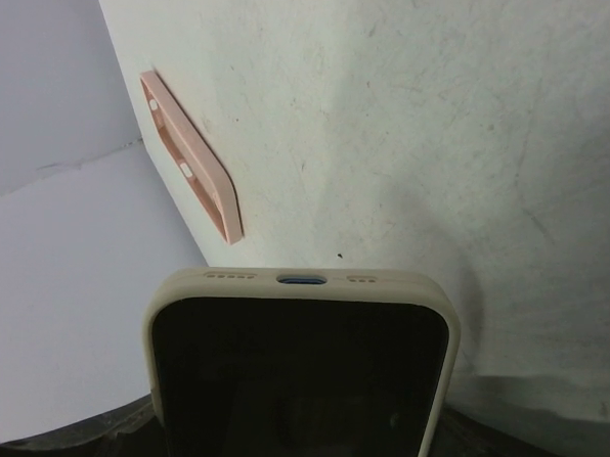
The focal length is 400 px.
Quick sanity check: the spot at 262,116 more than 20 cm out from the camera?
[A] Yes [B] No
[B] No
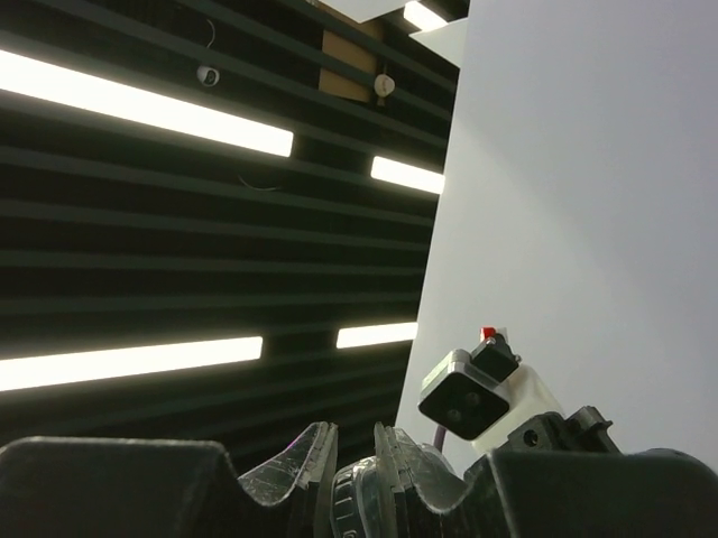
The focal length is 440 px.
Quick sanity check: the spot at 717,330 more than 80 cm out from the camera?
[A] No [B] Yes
[A] No
